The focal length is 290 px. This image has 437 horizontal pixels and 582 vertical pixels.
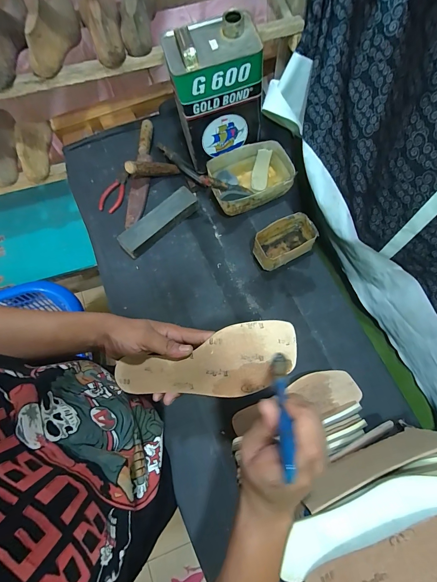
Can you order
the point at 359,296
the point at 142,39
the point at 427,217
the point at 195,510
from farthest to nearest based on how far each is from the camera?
the point at 359,296
the point at 142,39
the point at 427,217
the point at 195,510

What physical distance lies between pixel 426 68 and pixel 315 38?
0.325 m

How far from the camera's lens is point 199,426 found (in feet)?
1.720

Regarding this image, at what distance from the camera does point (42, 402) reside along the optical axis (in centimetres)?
28.4

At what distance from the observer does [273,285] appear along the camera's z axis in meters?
0.645

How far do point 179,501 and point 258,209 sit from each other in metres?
0.621

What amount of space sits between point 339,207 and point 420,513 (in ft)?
2.239

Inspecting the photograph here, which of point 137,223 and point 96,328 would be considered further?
point 137,223

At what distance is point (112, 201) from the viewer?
0.714m

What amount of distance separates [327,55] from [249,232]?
430mm

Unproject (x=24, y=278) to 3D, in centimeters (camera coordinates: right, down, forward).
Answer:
(-60.3, -3.0, 94.4)

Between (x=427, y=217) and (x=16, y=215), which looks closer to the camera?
(x=427, y=217)

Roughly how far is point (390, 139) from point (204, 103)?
359 mm

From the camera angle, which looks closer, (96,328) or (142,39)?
(96,328)

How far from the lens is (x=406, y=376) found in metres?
0.798

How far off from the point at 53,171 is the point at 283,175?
0.576 m

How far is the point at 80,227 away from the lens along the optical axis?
1023mm

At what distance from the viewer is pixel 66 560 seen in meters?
0.190

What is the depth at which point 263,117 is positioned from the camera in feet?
2.635

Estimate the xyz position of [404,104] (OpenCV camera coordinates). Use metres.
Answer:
(0.319, -0.316, 0.502)

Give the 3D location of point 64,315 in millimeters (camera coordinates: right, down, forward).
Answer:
(-200, 35, 388)

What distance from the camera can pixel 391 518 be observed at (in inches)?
11.62

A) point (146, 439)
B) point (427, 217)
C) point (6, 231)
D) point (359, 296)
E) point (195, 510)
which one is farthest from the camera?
point (6, 231)
